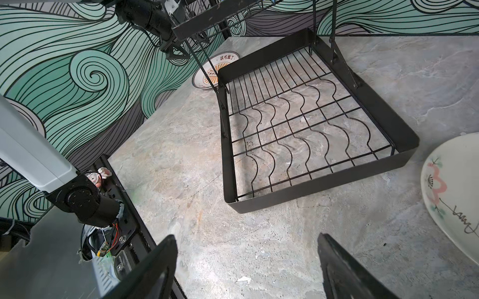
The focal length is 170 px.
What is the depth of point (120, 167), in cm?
55.4
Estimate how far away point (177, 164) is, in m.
0.463
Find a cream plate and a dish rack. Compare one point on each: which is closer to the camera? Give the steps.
Cream plate: at (444, 181), depth: about 23.5 cm
Dish rack: at (313, 133), depth: about 35.6 cm
Comparison: 23.5 < 35.6
Closer to the camera: cream plate
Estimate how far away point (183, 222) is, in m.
0.361
